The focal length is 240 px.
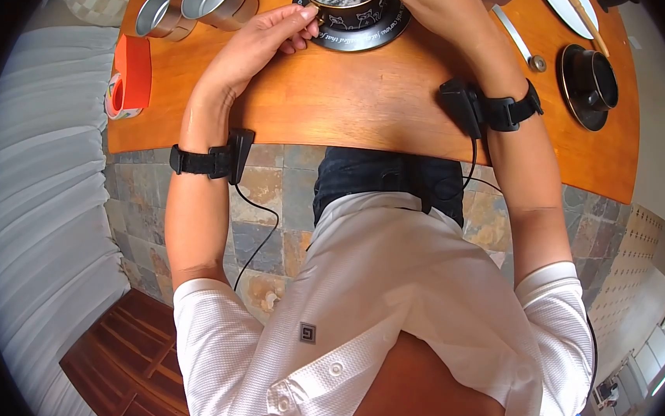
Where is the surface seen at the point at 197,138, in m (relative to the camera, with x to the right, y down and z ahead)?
(-0.135, -0.069, 0.203)

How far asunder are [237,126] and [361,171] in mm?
261

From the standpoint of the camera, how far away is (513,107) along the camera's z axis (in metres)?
0.15

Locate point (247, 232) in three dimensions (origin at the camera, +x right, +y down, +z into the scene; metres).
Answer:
(-0.470, 0.132, 1.265)

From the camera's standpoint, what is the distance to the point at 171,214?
0.22 meters

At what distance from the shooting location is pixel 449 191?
0.48m

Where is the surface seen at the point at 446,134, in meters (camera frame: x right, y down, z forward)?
(0.138, -0.090, 0.258)

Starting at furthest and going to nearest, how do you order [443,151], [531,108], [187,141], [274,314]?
[443,151] → [274,314] → [187,141] → [531,108]

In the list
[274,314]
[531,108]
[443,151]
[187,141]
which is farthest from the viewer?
[443,151]

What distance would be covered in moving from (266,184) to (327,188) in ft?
2.35

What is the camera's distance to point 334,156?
1.716 feet

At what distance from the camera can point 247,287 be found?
1.39 metres

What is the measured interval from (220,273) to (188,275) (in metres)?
0.04

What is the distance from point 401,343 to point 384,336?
21 millimetres

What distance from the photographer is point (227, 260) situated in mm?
1344

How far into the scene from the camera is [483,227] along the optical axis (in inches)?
41.48

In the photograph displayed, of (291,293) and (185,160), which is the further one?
(291,293)

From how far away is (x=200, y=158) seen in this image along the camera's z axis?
0.21m

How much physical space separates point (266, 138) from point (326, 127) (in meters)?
0.08

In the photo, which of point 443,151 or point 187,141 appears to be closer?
point 187,141

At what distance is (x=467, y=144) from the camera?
0.26 meters

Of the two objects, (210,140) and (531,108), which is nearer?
(531,108)

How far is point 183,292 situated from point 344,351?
18.8 centimetres
